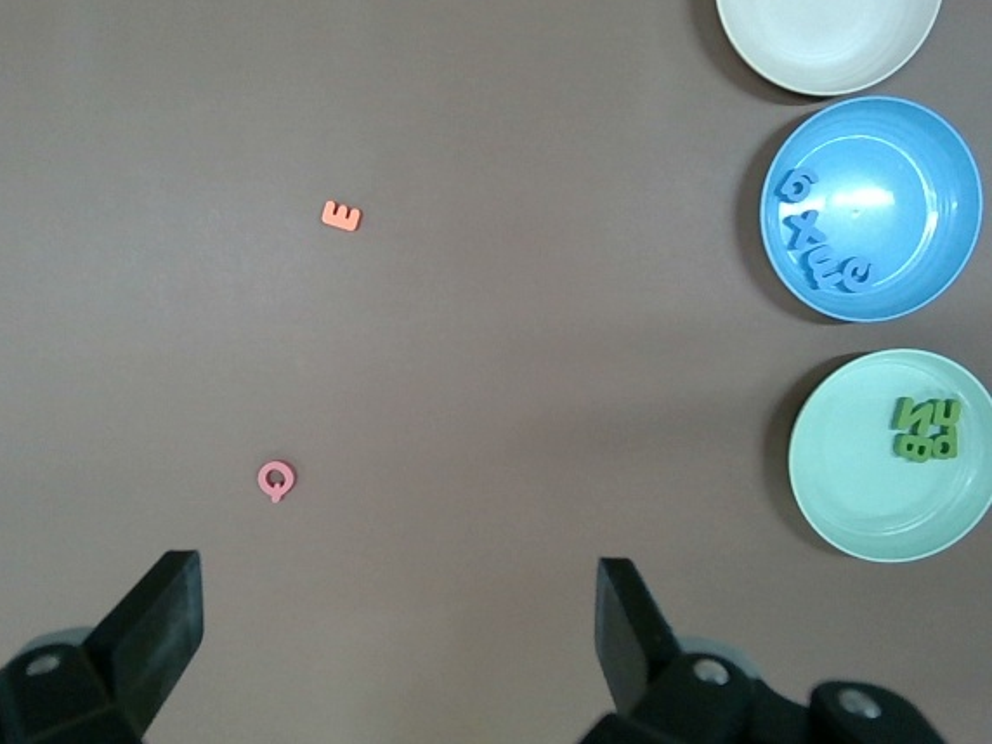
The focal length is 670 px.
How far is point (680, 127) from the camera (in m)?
0.608
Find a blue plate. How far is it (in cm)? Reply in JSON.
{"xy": [871, 202], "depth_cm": 61.0}
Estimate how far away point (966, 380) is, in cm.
60.6
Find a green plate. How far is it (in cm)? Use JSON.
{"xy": [881, 505], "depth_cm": 62.8}
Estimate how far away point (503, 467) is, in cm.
63.1
